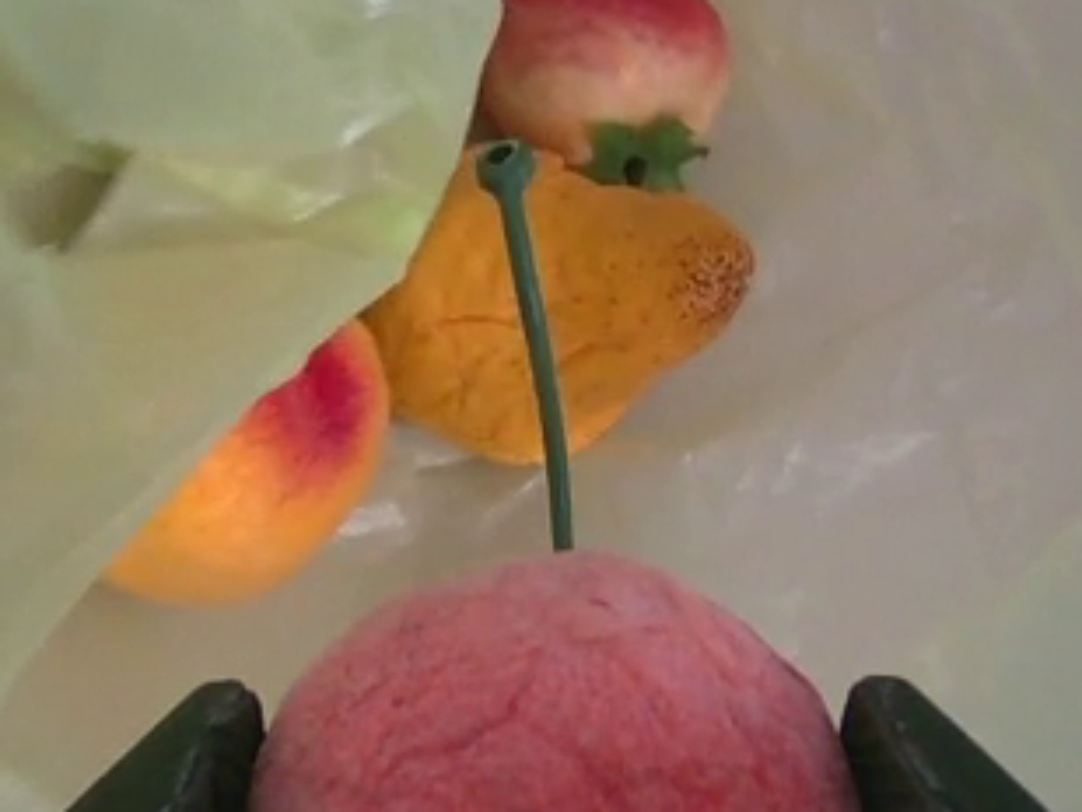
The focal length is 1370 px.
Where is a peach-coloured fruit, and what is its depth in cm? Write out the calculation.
Pixel: (285, 474)
Endpoints: (171, 601), (383, 372)
Size in the image = sqrt((383 - 171)^2 + (601 - 372)^2) = 312 px
Actual size ≈ 5.4 cm
Depth = focal length * actual size / size in the image = 1370 * 5.4 / 312 = 23.7 cm
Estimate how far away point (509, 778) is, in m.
0.083
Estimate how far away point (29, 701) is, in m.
0.247
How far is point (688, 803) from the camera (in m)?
0.083
